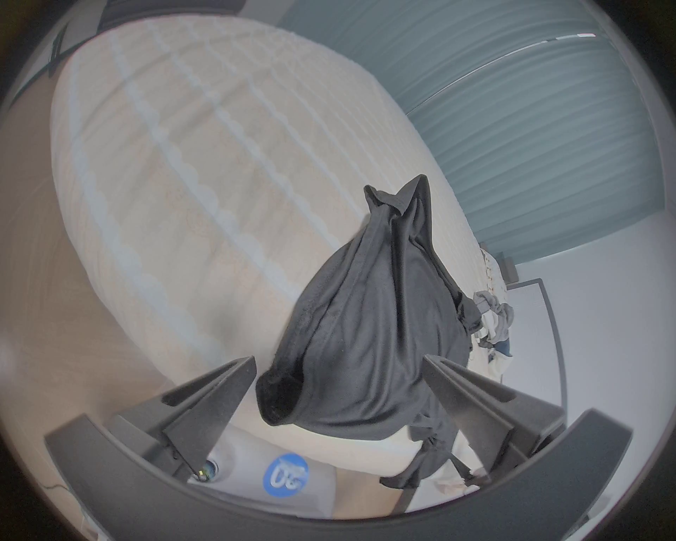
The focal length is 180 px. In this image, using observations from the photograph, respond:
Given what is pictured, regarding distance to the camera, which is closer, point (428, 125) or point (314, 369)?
point (314, 369)

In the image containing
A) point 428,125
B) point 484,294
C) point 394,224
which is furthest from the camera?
point 428,125

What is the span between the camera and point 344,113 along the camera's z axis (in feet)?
1.020

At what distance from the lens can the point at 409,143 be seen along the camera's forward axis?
2.006ft

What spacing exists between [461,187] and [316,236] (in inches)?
65.06

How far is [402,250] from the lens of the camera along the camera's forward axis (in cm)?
25.5

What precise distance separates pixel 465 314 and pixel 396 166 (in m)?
0.413

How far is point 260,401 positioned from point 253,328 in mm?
54

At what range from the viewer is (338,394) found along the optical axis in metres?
0.148

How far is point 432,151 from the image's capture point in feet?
3.986

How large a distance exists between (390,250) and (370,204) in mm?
75

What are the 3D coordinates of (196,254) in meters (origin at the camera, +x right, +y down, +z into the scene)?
(-0.102, -0.011, 0.112)

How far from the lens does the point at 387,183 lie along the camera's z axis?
1.083ft

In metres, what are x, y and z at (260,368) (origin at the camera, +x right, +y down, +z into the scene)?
(-0.058, 0.074, 0.121)

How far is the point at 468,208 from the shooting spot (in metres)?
1.341

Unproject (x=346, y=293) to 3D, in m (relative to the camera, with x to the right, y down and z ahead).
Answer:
(0.009, 0.023, 0.177)

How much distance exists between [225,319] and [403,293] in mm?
206

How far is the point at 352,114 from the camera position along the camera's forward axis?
33.6 cm

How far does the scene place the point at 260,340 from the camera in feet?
0.417

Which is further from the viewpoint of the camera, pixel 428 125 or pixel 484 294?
pixel 428 125

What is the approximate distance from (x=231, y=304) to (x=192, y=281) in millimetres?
33

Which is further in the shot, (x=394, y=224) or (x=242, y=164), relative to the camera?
(x=394, y=224)

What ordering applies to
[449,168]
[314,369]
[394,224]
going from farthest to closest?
[449,168] > [394,224] > [314,369]
